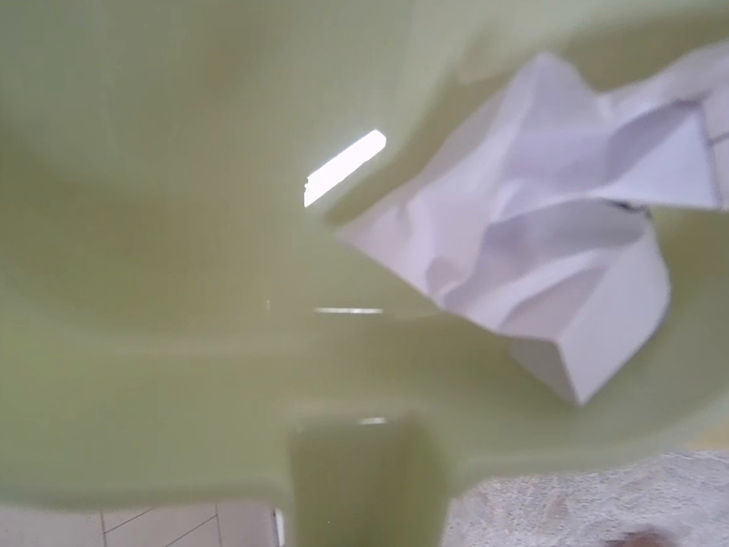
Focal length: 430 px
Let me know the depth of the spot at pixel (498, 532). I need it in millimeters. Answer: About 357 millimeters.
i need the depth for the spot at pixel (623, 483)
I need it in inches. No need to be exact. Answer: About 13 inches.
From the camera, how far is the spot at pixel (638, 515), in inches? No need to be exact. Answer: About 13 inches.
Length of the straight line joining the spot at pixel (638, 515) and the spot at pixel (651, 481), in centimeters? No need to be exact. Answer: About 3 centimeters.
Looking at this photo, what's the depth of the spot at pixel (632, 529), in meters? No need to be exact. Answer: About 0.32 meters.
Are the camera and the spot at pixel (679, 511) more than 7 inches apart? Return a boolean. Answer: True
